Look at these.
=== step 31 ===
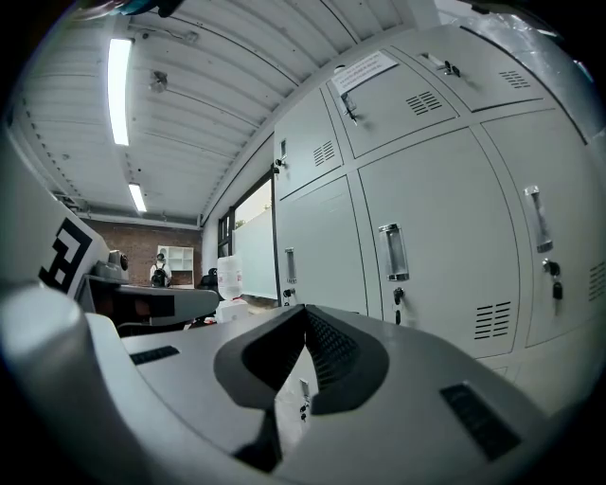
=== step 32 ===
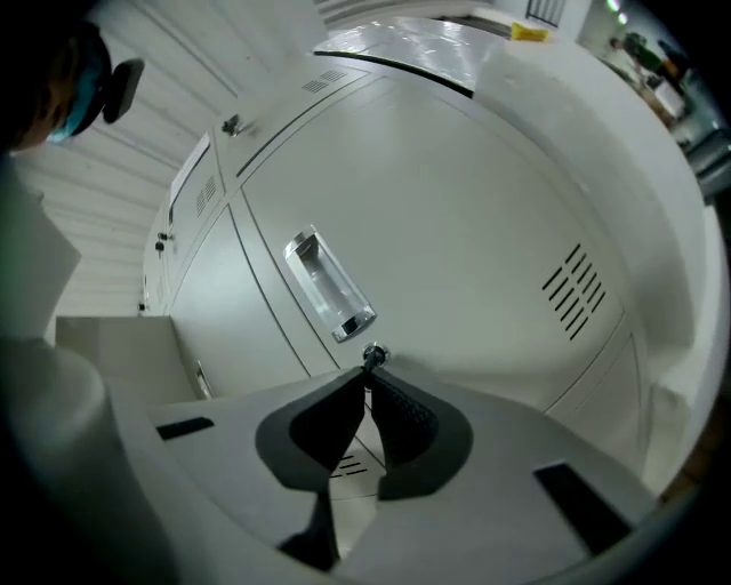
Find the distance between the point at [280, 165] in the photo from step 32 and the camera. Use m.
0.18
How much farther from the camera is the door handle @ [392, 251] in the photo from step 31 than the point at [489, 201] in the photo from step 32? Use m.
0.13
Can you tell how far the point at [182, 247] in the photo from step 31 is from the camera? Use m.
3.45
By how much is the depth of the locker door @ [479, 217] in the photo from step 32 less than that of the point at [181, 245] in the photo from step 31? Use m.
3.35
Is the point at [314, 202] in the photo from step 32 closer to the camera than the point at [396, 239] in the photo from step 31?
yes
